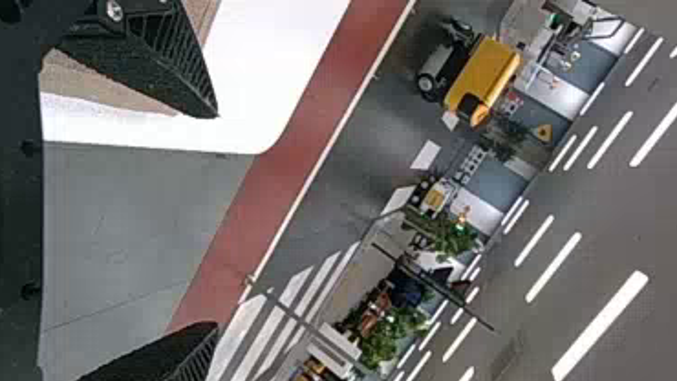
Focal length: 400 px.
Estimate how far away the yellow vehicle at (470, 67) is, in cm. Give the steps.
Actual span ~ 71.9 cm
Edge pixels: (449, 110), (485, 38)
Apparent span = sqrt((485 - 449)**2 + (110 - 38)**2) = 80 px
Distance = focal length * actual span / apparent span = 400 * 71.9 / 80 = 359.5 cm
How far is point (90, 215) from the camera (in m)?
1.442
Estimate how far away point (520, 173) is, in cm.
1447.7
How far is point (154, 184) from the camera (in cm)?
163.3
